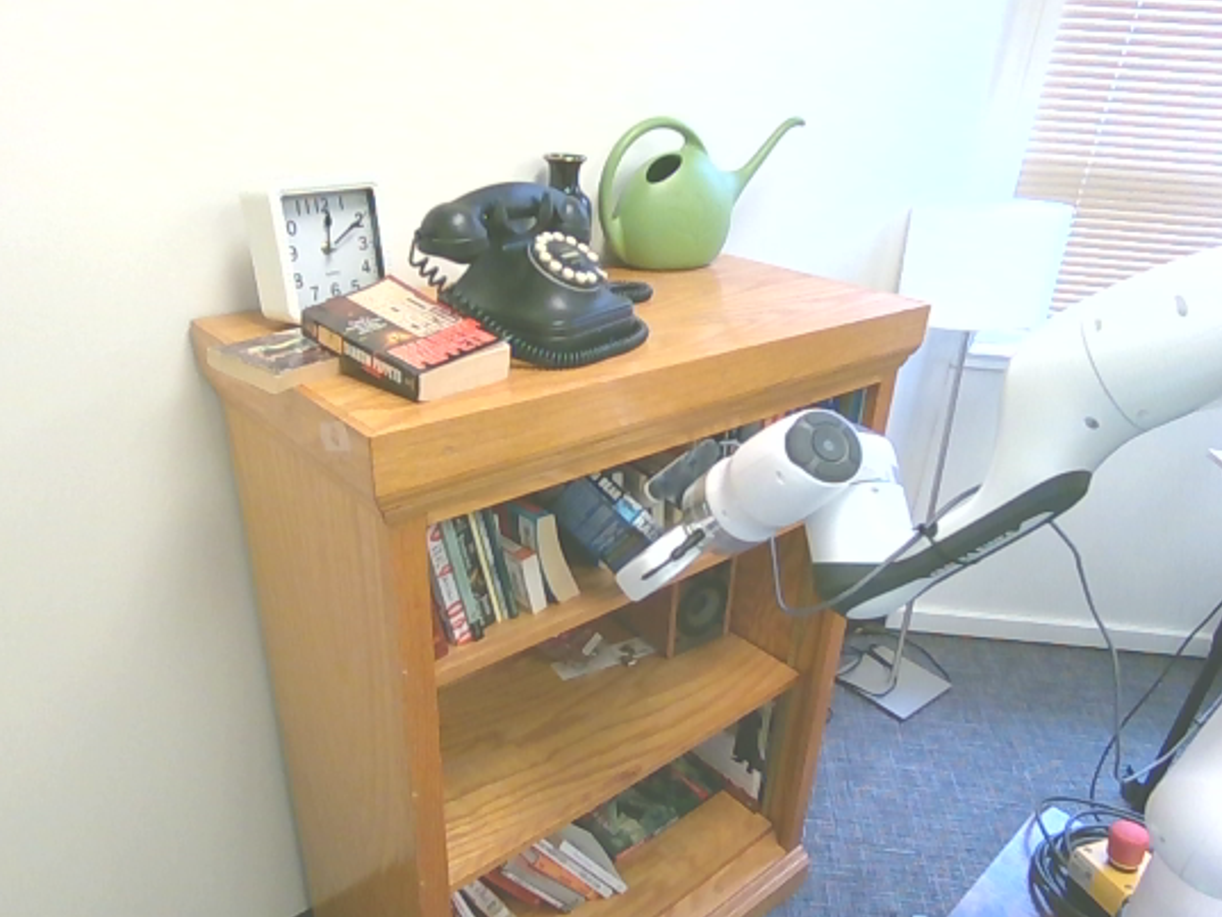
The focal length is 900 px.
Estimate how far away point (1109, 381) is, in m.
0.64
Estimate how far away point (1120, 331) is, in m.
0.63
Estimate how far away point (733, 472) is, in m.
0.82
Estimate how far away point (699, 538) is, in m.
0.88
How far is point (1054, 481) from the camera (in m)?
0.69
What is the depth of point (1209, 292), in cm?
59.7
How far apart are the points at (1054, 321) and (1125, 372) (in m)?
0.07
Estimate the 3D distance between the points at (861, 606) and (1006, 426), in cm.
20.4
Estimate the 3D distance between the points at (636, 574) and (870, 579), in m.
0.23
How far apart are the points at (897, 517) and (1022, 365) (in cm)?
18.0
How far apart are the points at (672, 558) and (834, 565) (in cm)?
14.9
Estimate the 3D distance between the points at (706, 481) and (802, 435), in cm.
12.6
